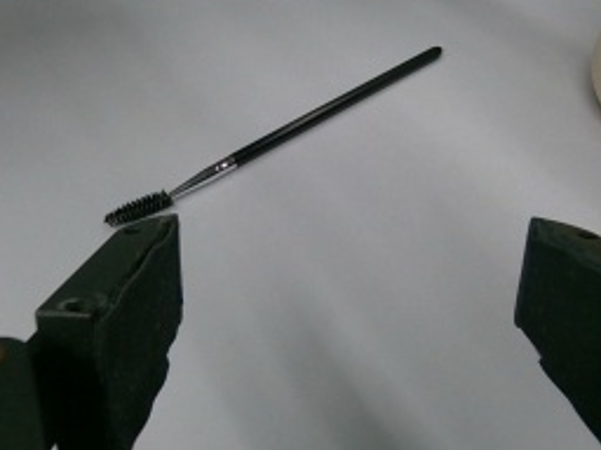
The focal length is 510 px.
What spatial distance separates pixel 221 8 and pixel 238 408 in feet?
0.694

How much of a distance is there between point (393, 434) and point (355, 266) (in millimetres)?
58

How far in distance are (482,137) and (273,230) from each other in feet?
0.315

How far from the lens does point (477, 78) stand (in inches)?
9.07

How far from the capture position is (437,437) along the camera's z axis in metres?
0.152

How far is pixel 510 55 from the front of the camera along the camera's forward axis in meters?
0.237

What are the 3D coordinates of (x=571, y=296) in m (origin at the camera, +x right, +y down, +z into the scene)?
(0.045, 0.012, 0.084)

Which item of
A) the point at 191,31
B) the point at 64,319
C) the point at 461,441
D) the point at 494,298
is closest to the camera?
the point at 64,319

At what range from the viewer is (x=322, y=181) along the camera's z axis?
0.676 feet

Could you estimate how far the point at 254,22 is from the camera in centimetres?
26.6

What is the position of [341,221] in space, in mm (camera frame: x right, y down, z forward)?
(16, -1, 195)

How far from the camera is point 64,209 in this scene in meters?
0.209

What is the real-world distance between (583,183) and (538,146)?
0.023m

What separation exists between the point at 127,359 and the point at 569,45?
24.6 cm

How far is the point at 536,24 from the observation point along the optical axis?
24.7 centimetres

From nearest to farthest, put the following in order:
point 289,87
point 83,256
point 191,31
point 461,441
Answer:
point 461,441 < point 83,256 < point 289,87 < point 191,31

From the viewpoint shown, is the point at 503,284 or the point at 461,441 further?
the point at 503,284

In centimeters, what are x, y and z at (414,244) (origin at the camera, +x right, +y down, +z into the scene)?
(4.2, 0.7, 18.7)

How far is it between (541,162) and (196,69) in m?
0.164

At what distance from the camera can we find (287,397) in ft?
0.531

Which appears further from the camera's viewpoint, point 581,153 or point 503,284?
point 581,153

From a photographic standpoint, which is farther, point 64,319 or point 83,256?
point 83,256

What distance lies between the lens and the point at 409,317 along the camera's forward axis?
17.3 cm
